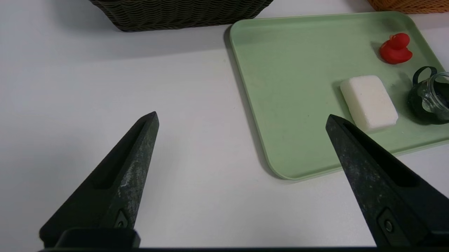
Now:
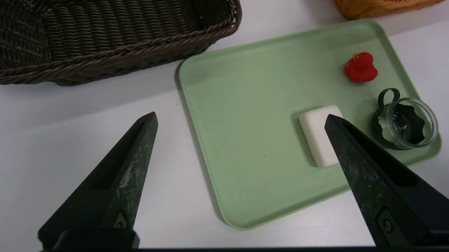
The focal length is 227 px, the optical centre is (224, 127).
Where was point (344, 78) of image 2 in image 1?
[380, 58]
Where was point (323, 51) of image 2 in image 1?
[359, 34]
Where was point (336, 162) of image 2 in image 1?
[380, 124]
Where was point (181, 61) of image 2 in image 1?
[231, 24]
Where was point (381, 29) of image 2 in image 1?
[410, 21]
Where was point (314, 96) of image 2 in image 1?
[352, 70]
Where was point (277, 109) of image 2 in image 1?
[319, 76]
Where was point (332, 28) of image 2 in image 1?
[367, 15]
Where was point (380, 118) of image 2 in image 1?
[420, 90]
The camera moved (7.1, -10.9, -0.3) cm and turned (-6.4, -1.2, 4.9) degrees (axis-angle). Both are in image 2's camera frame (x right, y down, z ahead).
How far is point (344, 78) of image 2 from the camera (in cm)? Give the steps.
Same point in image 1: (380, 58)
Lens distortion: small
Without the rotation = (380, 58) rotated by (6.4, 1.2, -4.9) degrees = (386, 14)
Parallax in y = 14 − 78 = -64 px
Pixels from centre = 14 − 127 = -113 px
Depth = (focal length × move down − pixels from centre × move ahead) / parallax = (227 × (-10.9) − (-113) × (-0.3)) / (-64) = (-2474.3 − 33.9) / (-64) = -2508.2 / (-64) = 39.2 cm
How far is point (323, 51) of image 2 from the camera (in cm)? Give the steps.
Same point in image 1: (359, 34)
Lens distortion: small
Without the rotation = (359, 34) rotated by (6.4, 1.2, -4.9) degrees = (363, -11)
Parallax in y = -11 − 51 = -62 px
Pixels from centre = -11 − 127 = -138 px
Depth = (focal length × move down − pixels from centre × move ahead) / parallax = (227 × (-10.9) − (-138) × (-0.3)) / (-62) = (-2474.3 − 41.4) / (-62) = -2515.7 / (-62) = 40.6 cm
